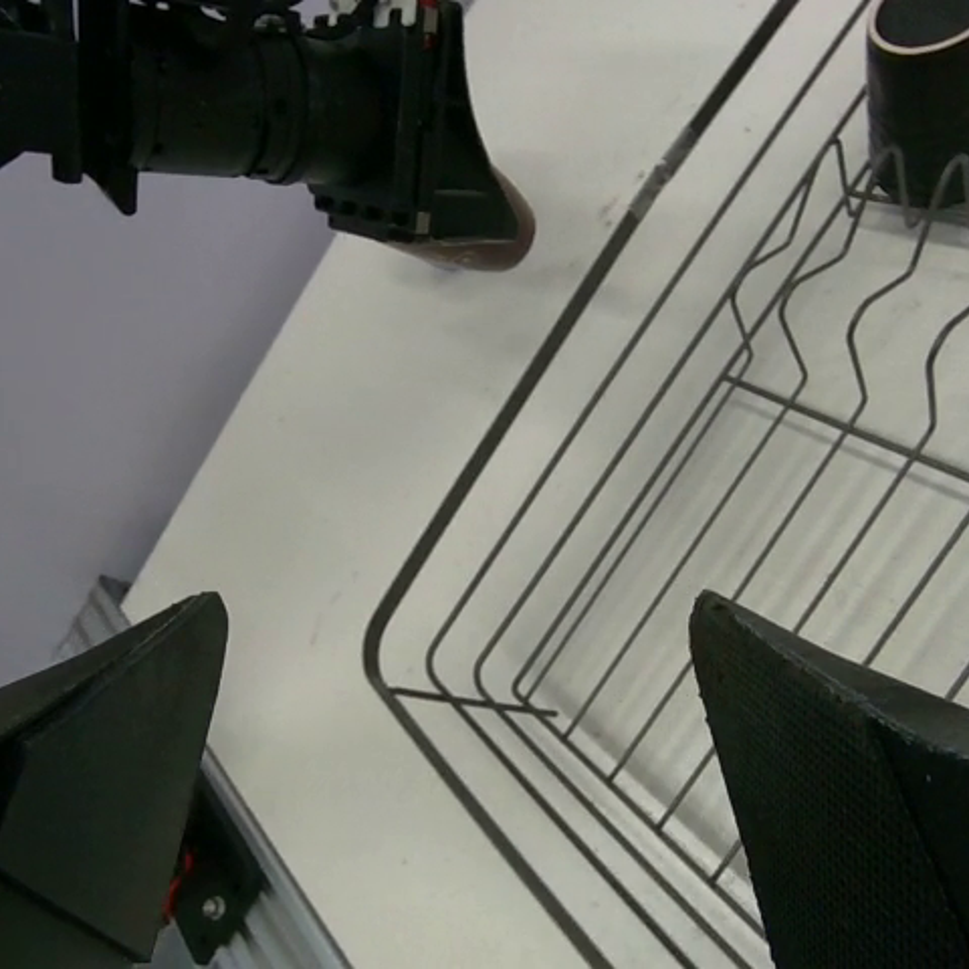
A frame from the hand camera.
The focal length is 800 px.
Q: If the camera pans steadily, which direction, right or left, makes the rack near <832, 435> drop out of view soonest?
(1) left (2) right
A: (1)
Q: Should a stitched panorama frame go on the right or left edge to reveal more space on the black mug near <957, 89>'s side of the gripper?
(1) right (2) left
A: (1)
Q: Poking the rack near <832, 435> so it moves toward the image's vertical centre line: right or left side?
(1) left (2) right
A: (2)
Q: Counting everything to the gripper's left as seen by the camera, is the black mug near <957, 89> one of the things counted?
(1) yes (2) no
A: (2)
